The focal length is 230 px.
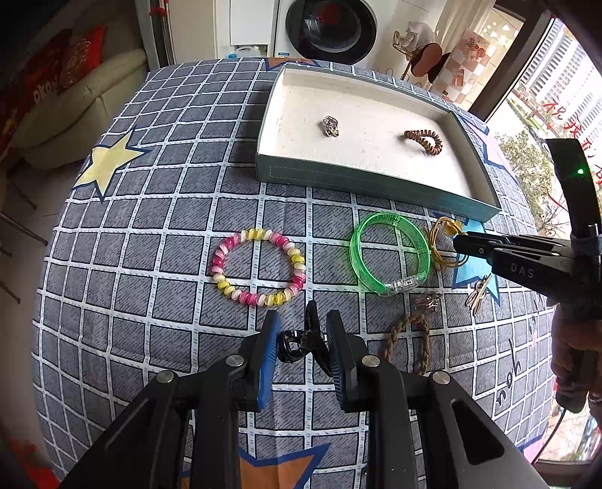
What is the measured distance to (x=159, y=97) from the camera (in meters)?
0.250

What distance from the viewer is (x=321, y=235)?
195 mm

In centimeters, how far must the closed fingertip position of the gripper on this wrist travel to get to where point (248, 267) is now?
6.9

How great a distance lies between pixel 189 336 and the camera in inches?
5.95

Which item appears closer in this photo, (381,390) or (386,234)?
(381,390)

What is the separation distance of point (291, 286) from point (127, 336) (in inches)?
5.70

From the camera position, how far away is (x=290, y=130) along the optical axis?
0.236 meters

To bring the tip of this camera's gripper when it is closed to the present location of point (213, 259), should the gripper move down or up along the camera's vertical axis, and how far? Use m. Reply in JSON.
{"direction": "up", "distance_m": 0.033}

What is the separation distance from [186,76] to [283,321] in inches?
16.83

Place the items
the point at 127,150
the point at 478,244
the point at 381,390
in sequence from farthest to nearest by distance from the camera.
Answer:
the point at 127,150, the point at 478,244, the point at 381,390

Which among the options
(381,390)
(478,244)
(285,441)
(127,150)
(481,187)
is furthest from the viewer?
(481,187)

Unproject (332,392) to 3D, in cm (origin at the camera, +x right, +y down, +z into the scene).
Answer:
(2.2, 10.0, 15.0)

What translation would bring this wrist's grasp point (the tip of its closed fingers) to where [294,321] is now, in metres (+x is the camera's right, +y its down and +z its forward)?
(-0.006, 0.013, 0.037)

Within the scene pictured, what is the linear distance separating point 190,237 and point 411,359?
0.694 feet

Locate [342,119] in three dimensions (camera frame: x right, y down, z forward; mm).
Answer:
(49, -176, 256)

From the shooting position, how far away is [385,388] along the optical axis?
2.39 inches

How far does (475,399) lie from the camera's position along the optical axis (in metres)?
0.154

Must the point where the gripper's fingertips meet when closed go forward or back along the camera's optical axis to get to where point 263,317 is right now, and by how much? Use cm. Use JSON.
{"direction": "forward", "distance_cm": 3.4}

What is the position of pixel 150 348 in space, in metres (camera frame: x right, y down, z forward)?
(-0.120, 0.071, 0.142)

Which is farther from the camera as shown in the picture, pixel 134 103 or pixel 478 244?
pixel 134 103

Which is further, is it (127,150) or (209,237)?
(127,150)

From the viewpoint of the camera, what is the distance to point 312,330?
125 mm

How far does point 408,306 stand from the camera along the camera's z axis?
183 millimetres

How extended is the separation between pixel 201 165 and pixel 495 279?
0.357 m

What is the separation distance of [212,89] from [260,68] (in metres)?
0.103

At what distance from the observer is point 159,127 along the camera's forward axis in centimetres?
22.5

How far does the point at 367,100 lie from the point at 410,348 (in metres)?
0.336
